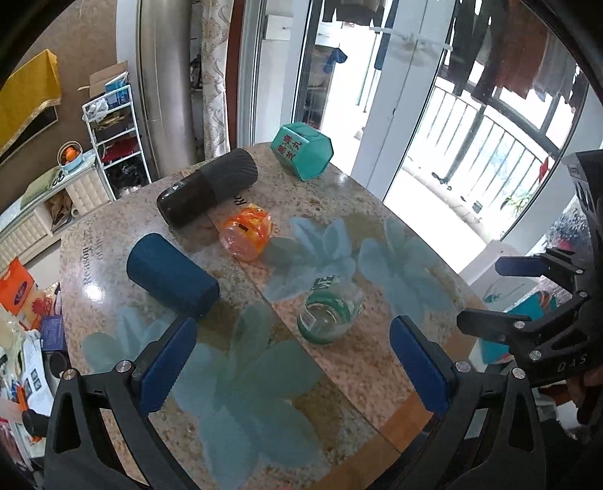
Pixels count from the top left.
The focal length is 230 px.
What's the camera depth reading for point (267, 305)? Tell me briefly.
Answer:
Roughly 306 mm.
Give the depth of point (238, 293) relative to the camera. Tell me briefly.
Answer:
Estimated at 310 mm.
Tell me how far into the scene point (106, 334) sits, measured from the camera. Tell me briefly.
Answer:
Roughly 231 mm.
How far away does point (407, 366) sit from the point where this was shot? Tell me briefly.
Answer:
87 mm, roughly.
Which has the larger depth value, point (451, 368) or point (158, 126)? Tell me briefly.
Answer:
I'd go with point (158, 126).
Depth reading at point (453, 199)? Tell me briefly.
Answer:
The camera is 1891 mm from point (453, 199).
